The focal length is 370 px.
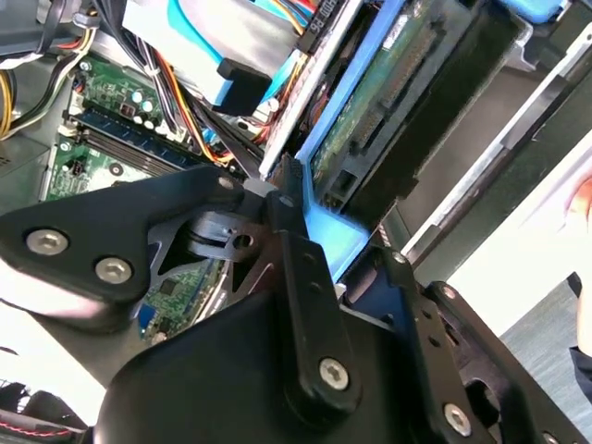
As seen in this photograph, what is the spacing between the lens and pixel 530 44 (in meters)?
0.139

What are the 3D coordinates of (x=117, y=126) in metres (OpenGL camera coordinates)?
(-0.138, 0.073, -0.284)

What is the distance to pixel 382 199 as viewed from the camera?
0.419 feet

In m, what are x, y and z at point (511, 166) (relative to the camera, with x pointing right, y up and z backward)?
(0.089, 0.022, -0.150)

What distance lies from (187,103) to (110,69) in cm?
8.7

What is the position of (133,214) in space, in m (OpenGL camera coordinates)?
(-0.035, 0.001, -0.080)

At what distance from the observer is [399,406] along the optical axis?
71 mm

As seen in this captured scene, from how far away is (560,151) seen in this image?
0.479 feet

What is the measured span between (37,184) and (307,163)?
0.297 metres

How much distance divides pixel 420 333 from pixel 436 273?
3.97 inches

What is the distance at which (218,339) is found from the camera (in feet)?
0.219

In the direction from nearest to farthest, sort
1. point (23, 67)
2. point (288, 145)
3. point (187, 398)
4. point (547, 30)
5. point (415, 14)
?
1. point (187, 398)
2. point (415, 14)
3. point (547, 30)
4. point (288, 145)
5. point (23, 67)

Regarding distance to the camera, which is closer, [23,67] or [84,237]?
[84,237]

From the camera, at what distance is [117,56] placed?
0.914ft

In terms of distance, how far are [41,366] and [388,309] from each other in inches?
3.14

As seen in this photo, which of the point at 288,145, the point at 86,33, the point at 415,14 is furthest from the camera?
the point at 86,33

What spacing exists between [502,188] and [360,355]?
11.5 centimetres

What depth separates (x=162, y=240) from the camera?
9.0 centimetres

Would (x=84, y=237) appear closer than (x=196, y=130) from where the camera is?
Yes

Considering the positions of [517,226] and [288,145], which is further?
[517,226]

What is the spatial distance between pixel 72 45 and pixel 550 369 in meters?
2.185

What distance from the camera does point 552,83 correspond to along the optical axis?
0.140 meters

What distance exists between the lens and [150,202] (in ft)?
0.280
